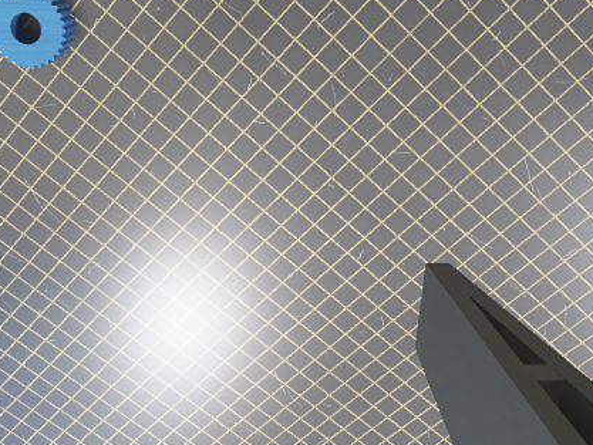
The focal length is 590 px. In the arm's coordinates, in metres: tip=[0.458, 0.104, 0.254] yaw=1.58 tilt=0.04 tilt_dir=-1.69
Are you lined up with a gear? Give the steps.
Gear: at (14, 29)
Going straight down, the gripper lands at: (226, 66)
Gap right in the image: about -0.097 m
Gap up in the image: about 0.021 m
Image right, in the arm's axes = (cos(yaw), sin(yaw)) = (cos(1.58), sin(1.58)) = (-0.009, 1.000)
Image up, in the arm's axes = (-sin(yaw), cos(yaw)) = (-1.000, -0.009)
Move = gap right * image right + gap up * image up = -0.097 * (-0.009, 1.000) + 0.021 * (-1.000, -0.009) = (-0.020, -0.097) m
New position = tip + move = (0.458, 0.104) + (-0.020, -0.097) = (0.438, 0.007) m
Length of the move = sqrt((-0.020)^2 + (-0.097)^2) = 0.099 m
Lined up (within 0.02 m)? 0.099 >= 0.02, so no
